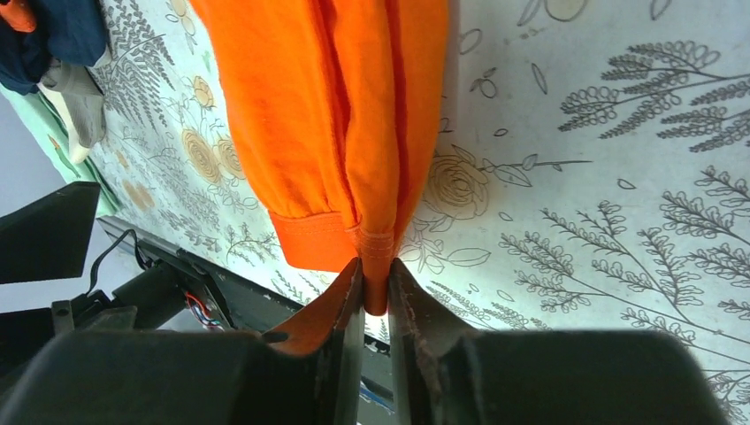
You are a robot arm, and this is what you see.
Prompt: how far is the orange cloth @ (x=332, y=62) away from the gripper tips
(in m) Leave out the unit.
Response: 0.075

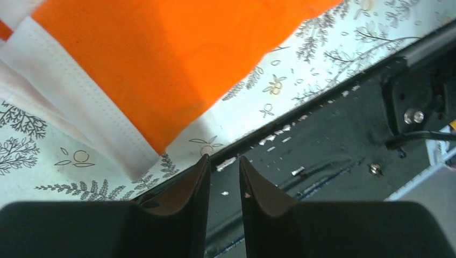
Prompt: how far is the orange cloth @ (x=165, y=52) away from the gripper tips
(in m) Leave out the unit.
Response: 0.074

